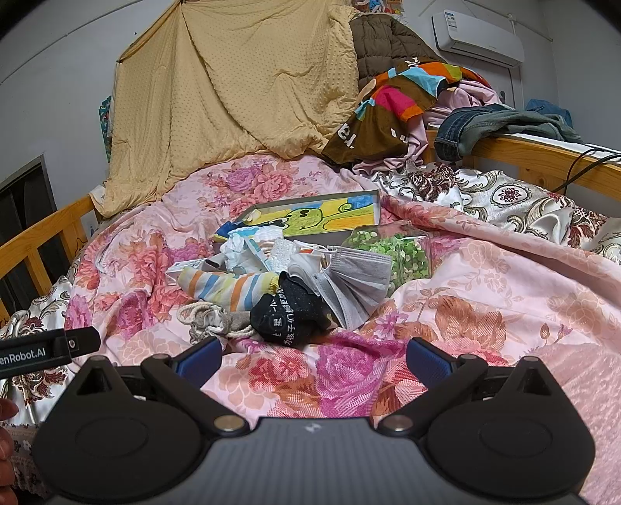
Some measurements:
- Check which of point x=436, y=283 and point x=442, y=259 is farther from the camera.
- point x=442, y=259
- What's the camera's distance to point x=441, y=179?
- 0.573 meters
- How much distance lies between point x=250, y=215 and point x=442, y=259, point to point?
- 0.530 meters
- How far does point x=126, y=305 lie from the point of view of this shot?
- 0.368 meters
